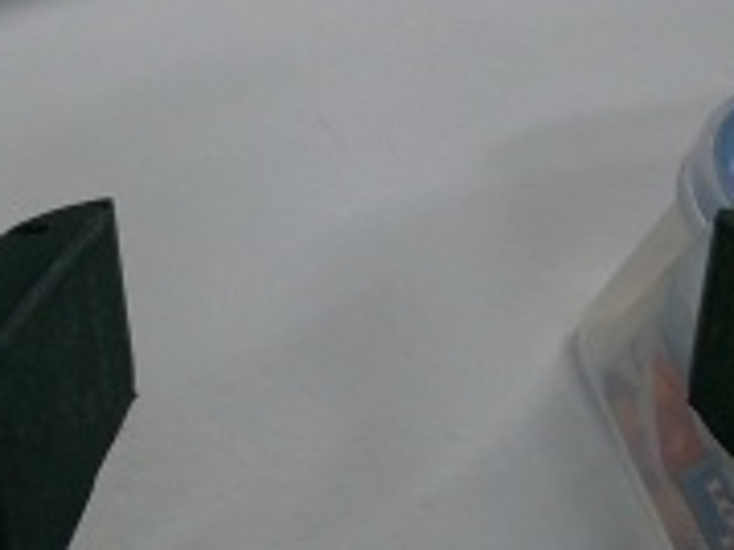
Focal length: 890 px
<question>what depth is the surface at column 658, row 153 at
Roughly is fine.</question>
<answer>23 cm</answer>
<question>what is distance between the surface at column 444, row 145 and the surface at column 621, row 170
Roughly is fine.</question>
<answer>5 cm</answer>
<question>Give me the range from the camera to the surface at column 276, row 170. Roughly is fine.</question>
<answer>20 cm</answer>
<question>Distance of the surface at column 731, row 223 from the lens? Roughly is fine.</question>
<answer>10 cm</answer>
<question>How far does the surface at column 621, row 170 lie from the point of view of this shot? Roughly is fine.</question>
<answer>22 cm</answer>
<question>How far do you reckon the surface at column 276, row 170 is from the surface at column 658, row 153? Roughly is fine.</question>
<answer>10 cm</answer>
